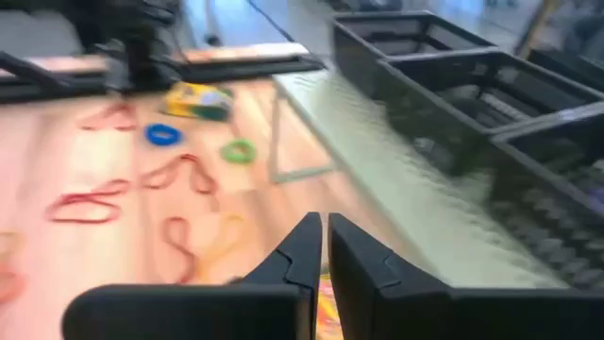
Input: How far is the point at (400, 156) from where the picture was taken in centimetres?
Output: 24.3
Input: distance from camera to the point at (138, 266) in centimetres?
Output: 31.2
Input: In this picture, how far from the camera is the point at (444, 46) in centimetres?
Output: 36.2
Input: What distance is the point at (287, 166) from the camera at in centimetres?
Output: 45.3
Input: Has the point at (235, 176) got more than 21 centimetres of space between it and the camera?
Output: yes
Input: Quick check: how far is the point at (123, 315) from the point at (444, 46) in centimetres?
Output: 41.6
Input: how far away is the point at (371, 75) from the camera in this shot
In centimetres, please.
Output: 29.1
Input: what depth is the point at (123, 315) at
In centimetres, please.
Output: 3.4
